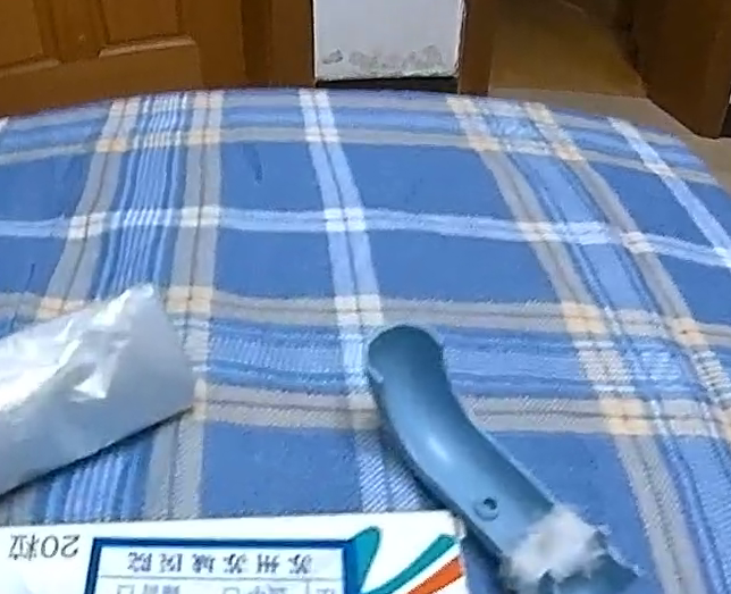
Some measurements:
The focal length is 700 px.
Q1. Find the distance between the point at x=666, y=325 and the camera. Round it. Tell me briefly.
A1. The camera sees the point at x=666, y=325 at a depth of 8in.

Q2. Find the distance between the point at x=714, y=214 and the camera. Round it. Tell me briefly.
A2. The camera sees the point at x=714, y=214 at a depth of 11in.

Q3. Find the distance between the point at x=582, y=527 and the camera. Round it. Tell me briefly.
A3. The camera sees the point at x=582, y=527 at a depth of 5in.

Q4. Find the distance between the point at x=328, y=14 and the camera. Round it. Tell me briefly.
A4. The camera sees the point at x=328, y=14 at a depth of 58in.

